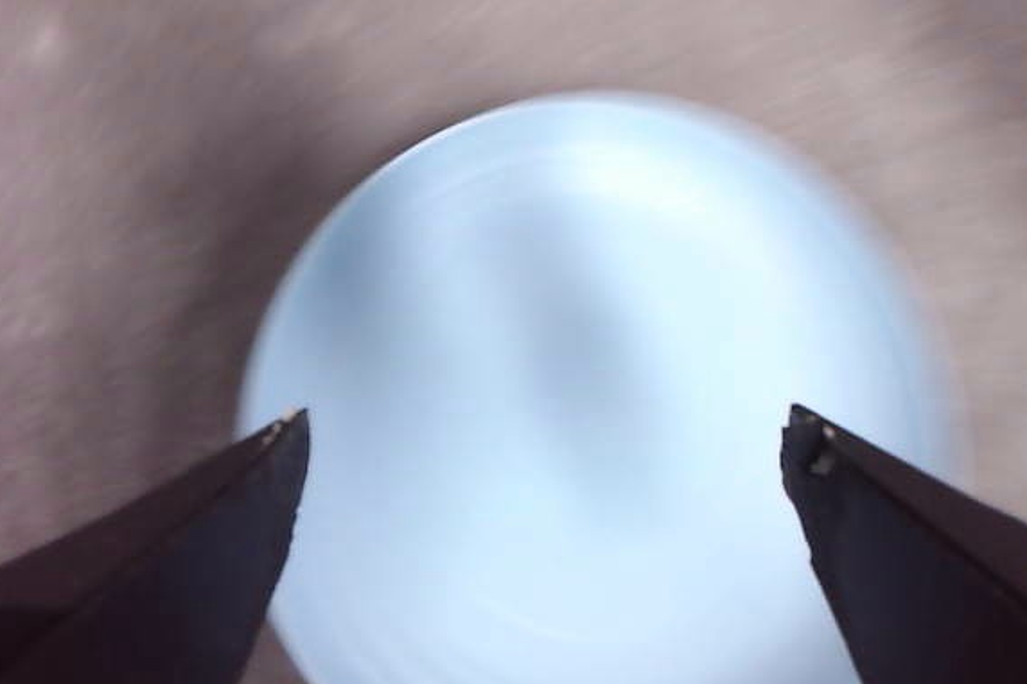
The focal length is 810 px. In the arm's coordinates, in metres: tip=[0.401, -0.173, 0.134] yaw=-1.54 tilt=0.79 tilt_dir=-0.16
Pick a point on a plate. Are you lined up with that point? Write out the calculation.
Plate: at (588, 413)
Where the gripper would land, going straight down: (476, 520)
Offset right in the picture: about 0.033 m
Offset up in the picture: about 0.031 m
Picture right, in the arm's axes = (cos(yaw), sin(yaw)) = (cos(-1.54), sin(-1.54)) = (0.031, -1.000)
Picture up, in the arm's axes = (-sin(yaw), cos(yaw)) = (1.000, 0.031)
Move = offset right * picture right + offset up * picture up = 0.033 * (0.031, -1.000) + 0.031 * (1.000, 0.031) = (0.032, -0.032) m
New position = tip + move = (0.401, -0.173) + (0.032, -0.032) = (0.433, -0.205) m
Length of the move = sqrt(0.032^2 + (-0.032)^2) = 0.045 m
Lined up (within 0.02 m)? 0.045 >= 0.02, so no
